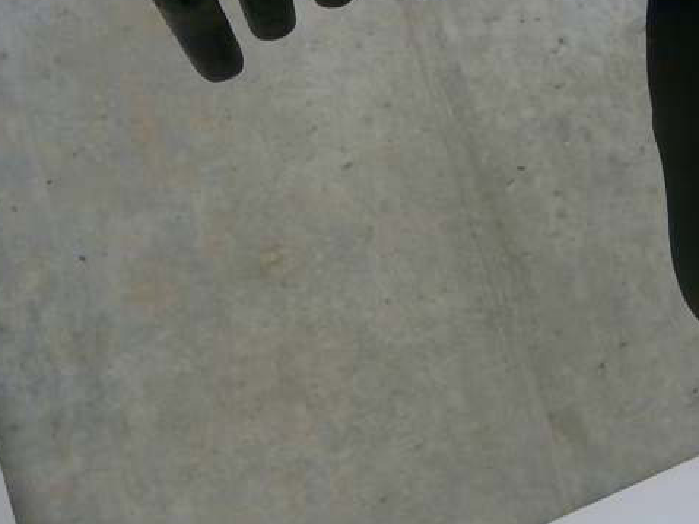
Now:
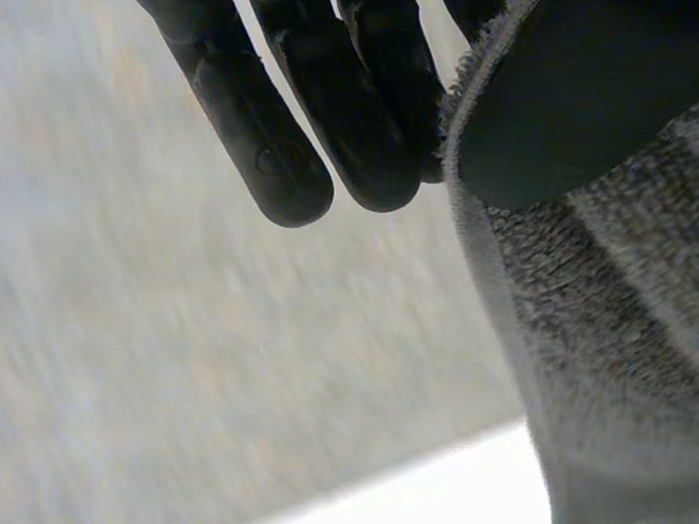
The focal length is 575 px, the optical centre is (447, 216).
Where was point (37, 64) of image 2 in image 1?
[147, 242]
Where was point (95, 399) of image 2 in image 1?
[194, 517]
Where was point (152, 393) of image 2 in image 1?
[239, 511]
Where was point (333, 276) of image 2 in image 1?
[385, 407]
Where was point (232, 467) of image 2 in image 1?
out of view
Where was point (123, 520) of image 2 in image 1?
out of view
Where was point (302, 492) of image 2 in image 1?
out of view
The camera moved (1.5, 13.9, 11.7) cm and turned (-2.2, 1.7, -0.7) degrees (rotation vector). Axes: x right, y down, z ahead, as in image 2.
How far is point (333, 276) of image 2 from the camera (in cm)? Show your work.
Same point in image 1: (385, 407)
Lens distortion: small
Corrected for the turn = (385, 407) rotated by (2.2, -1.7, 0.7) degrees = (366, 383)
Disparity in y = 383 − 276 = 107 px
Pixels from centre = 383 − 216 = 167 px
Depth = (focal length × move down − pixels from centre × move ahead) / disparity = (575 × 13.9 − 167 × 11.7) / 107 = (7992.5 − 1953.9) / 107 = 6038.6 / 107 = 56.4 cm
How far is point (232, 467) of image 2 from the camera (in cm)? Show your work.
Same point in image 1: out of view, so can't triangulate
Depth ≈ 53.0 cm
